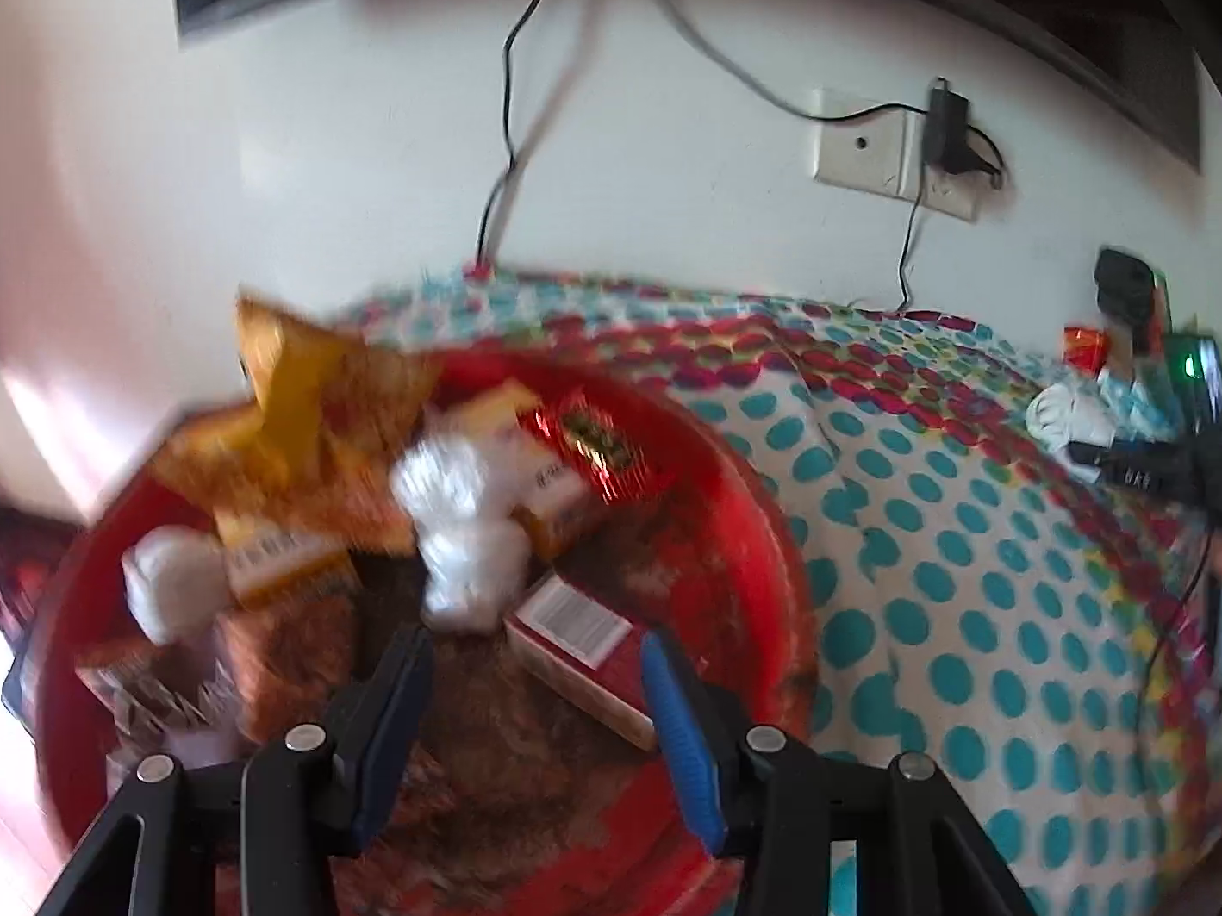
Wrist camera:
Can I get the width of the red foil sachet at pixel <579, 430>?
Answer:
2.4 cm
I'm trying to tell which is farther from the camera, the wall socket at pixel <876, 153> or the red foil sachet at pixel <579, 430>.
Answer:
The wall socket
